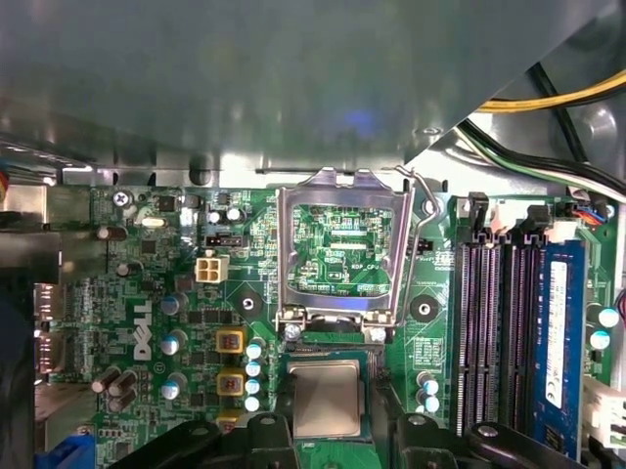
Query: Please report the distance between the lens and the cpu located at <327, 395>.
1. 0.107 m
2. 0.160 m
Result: 2. 0.160 m
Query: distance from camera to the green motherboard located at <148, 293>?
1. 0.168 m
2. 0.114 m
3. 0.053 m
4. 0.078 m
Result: 1. 0.168 m
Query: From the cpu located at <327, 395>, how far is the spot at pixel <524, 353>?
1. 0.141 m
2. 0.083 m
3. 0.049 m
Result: 2. 0.083 m
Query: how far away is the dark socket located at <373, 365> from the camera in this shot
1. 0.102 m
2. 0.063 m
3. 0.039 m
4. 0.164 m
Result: 4. 0.164 m
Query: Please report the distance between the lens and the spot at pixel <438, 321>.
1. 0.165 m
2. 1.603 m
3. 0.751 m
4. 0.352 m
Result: 1. 0.165 m
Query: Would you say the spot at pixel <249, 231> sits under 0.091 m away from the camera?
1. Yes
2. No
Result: 2. No
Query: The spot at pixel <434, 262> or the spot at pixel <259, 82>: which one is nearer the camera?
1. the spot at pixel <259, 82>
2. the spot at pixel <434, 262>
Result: 1. the spot at pixel <259, 82>
